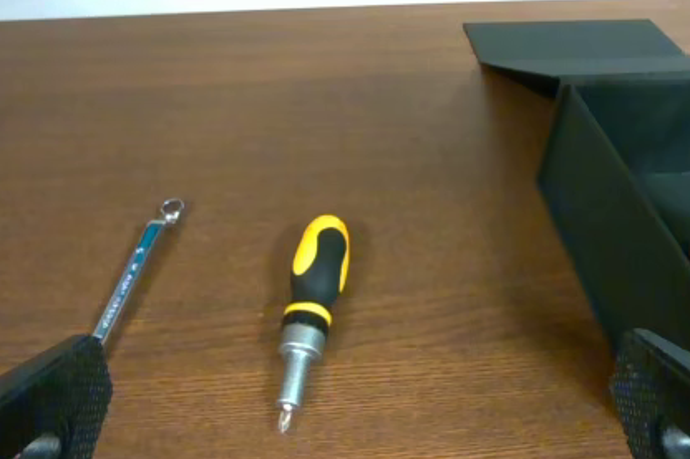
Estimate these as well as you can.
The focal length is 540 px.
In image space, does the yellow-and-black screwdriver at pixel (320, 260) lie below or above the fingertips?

Above.

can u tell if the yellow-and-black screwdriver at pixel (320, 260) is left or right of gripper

left

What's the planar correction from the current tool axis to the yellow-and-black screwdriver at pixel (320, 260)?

22 mm to the left, 96 mm down.

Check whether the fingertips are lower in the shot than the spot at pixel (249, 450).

No.

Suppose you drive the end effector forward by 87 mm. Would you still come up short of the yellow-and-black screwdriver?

Yes.

